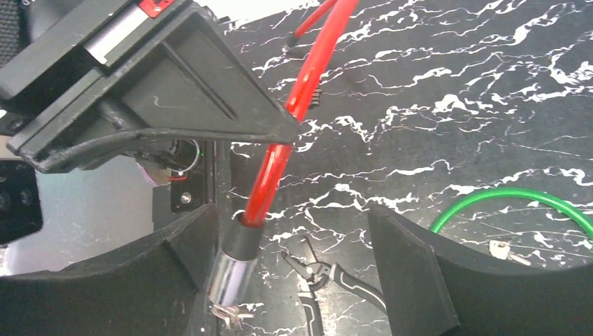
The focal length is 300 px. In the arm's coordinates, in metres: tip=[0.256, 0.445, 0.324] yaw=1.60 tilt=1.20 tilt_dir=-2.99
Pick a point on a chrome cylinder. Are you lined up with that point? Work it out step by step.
Chrome cylinder: pixel (234, 273)
Going straight down, the gripper lands at: (355, 246)
Gap right in the image ≈ -0.047 m
Gap up in the image ≈ -0.031 m
Image right, in the arm's axes = (cos(yaw), sin(yaw)) = (cos(1.60), sin(1.60)) = (-0.029, 1.000)
Image up, in the arm's axes = (-sin(yaw), cos(yaw)) = (-1.000, -0.029)
Move = gap right × image right + gap up × image up = -0.047 × (-0.029, 1.000) + (-0.031) × (-1.000, -0.029) = (0.032, -0.046) m
Target = tip + move = (0.256, 0.445) + (0.032, -0.046) = (0.288, 0.399) m
Distance to move = √(0.032² + (-0.046)²) = 0.056 m
Lined up (within 0.02 m)? 0.056 ≥ 0.02, so no
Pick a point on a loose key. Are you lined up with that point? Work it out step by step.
Loose key: pixel (507, 252)
Going straight down, the gripper lands at: (355, 246)
Gap right in the image ≈ 0.183 m
Gap up in the image ≈ -0.014 m
Image right, in the arm's axes = (cos(yaw), sin(yaw)) = (cos(1.60), sin(1.60)) = (-0.029, 1.000)
Image up, in the arm's axes = (-sin(yaw), cos(yaw)) = (-1.000, -0.029)
Move = gap right × image right + gap up × image up = 0.183 × (-0.029, 1.000) + (-0.014) × (-1.000, -0.029) = (0.009, 0.183) m
Target = tip + move = (0.256, 0.445) + (0.009, 0.183) = (0.265, 0.628) m
Distance to move = √(0.009² + 0.183²) = 0.183 m
Lined up (within 0.02 m)? 0.183 ≥ 0.02, so no
